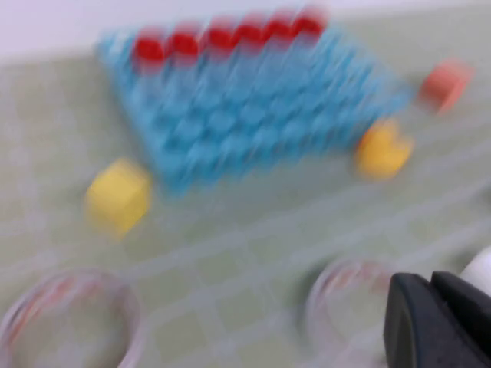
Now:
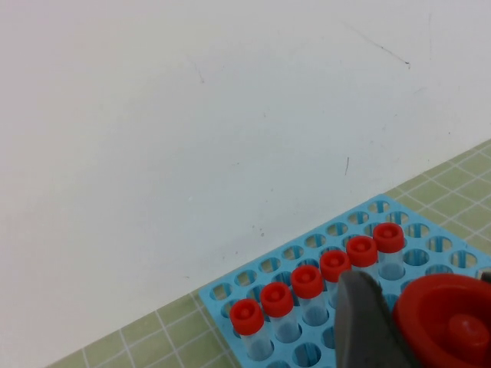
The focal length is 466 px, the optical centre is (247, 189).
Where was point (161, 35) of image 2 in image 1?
out of view
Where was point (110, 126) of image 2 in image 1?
out of view
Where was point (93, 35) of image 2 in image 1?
out of view
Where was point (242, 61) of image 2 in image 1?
out of view
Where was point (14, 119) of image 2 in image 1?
out of view
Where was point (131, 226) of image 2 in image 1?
out of view
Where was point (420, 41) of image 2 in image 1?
out of view
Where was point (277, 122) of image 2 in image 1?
out of view
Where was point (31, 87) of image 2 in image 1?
out of view
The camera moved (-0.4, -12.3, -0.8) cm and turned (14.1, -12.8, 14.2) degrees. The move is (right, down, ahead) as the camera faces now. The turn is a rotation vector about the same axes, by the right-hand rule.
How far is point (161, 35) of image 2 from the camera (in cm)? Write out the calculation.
In image 1: out of view, so can't triangulate
Depth: about 45.9 cm
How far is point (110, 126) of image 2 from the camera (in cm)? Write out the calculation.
In image 1: out of view, so can't triangulate
Depth: about 47.5 cm
